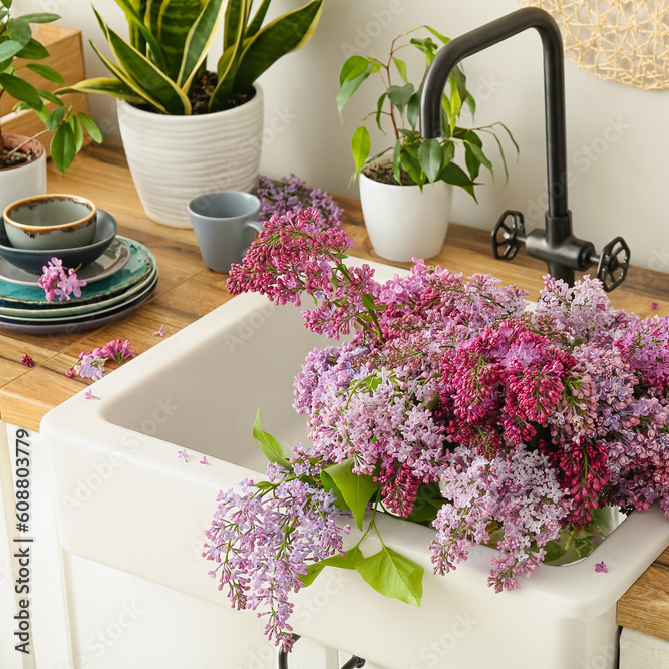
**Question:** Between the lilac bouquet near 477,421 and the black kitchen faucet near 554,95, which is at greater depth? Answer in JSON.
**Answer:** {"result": "black kitchen faucet"}

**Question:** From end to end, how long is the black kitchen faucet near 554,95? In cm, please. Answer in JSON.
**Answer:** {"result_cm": 33}

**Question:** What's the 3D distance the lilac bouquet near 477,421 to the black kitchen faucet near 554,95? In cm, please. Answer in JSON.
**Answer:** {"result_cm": 54}

